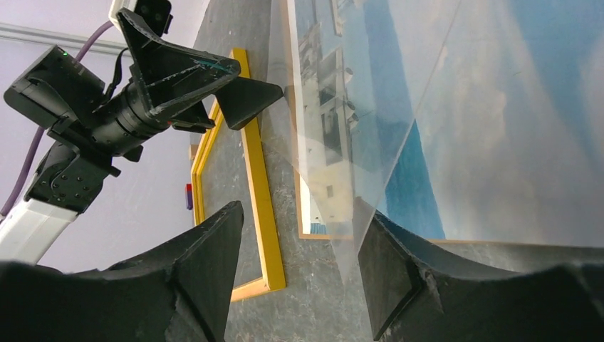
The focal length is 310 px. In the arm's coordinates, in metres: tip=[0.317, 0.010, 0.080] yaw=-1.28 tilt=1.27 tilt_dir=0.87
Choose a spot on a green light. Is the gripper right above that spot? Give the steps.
Green light: at (64, 52)
Where the gripper would land: (400, 202)
Gap right in the picture ≈ -0.225 m
Gap up in the picture ≈ 0.136 m
Picture right, in the arm's axes = (cos(yaw), sin(yaw)) = (cos(-1.28), sin(-1.28)) = (0.287, -0.958)
Picture up, in the arm's axes = (-sin(yaw), cos(yaw)) = (0.958, 0.287)
Move = gap right × picture right + gap up × picture up = -0.225 × (0.287, -0.958) + 0.136 × (0.958, 0.287) = (0.066, 0.255) m
New position = tip + move = (0.317, 0.010) + (0.066, 0.255) = (0.383, 0.265) m
Length of the move = √(0.066² + 0.255²) = 0.263 m
Lined up (within 0.02 m)? 0.263 ≥ 0.02, so no
